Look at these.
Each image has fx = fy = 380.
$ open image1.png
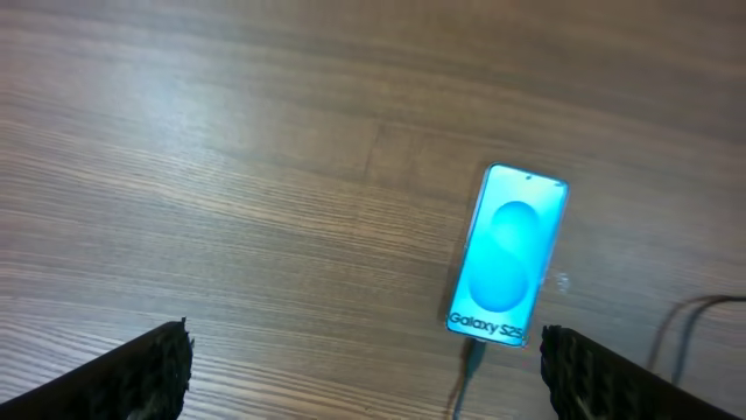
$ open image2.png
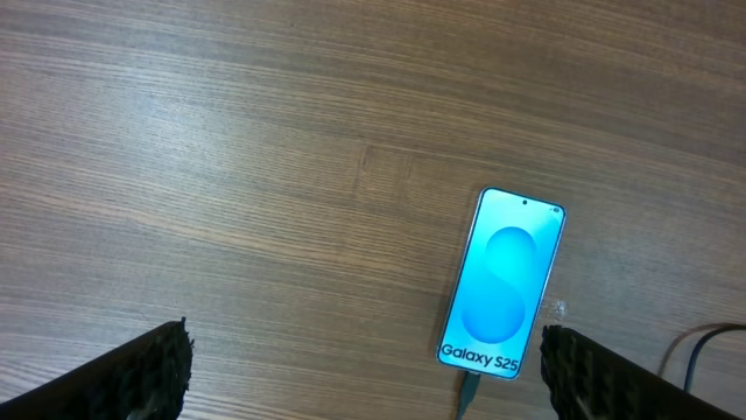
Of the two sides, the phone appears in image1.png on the right.
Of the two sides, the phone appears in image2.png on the right.
